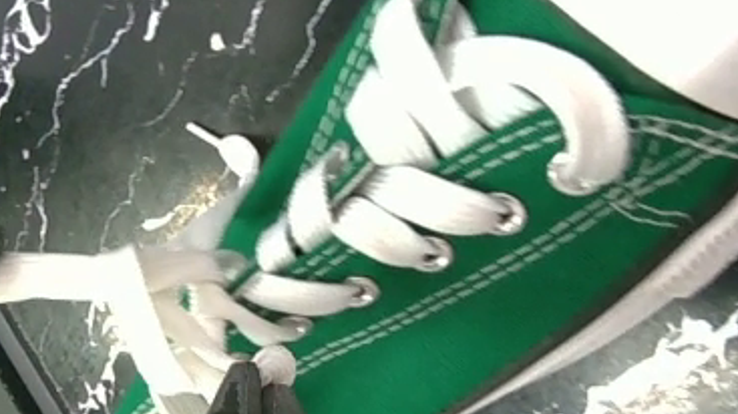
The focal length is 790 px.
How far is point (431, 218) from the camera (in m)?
0.15
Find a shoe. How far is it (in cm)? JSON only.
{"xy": [628, 27], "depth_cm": 12.7}
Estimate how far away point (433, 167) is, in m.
0.15
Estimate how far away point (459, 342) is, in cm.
17.4
